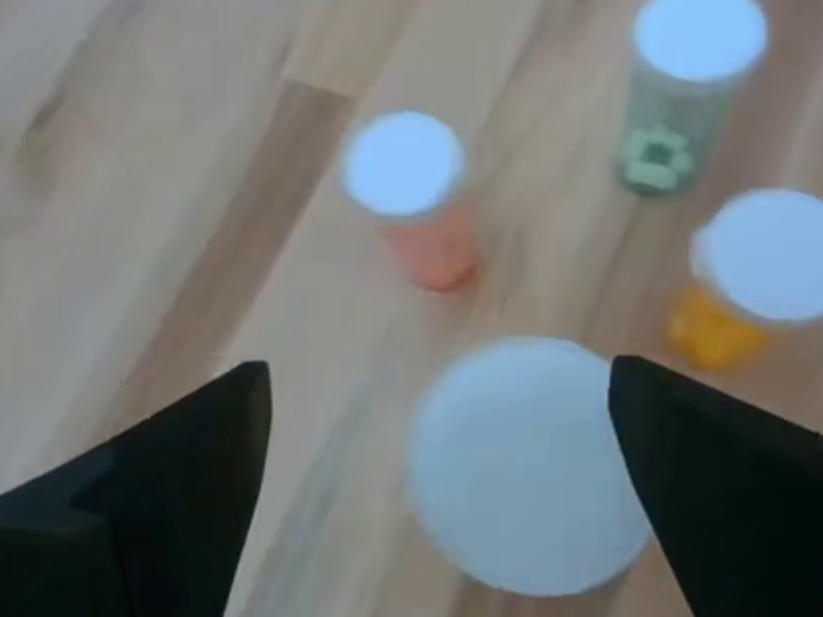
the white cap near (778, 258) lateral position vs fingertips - right 65 mm
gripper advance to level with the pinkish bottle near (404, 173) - 46 mm
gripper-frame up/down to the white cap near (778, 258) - up 18 mm
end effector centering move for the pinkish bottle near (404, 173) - left 4 mm / up 28 mm
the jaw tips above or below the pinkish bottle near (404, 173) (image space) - below
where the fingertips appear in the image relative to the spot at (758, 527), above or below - above
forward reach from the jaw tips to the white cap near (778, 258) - 17 mm
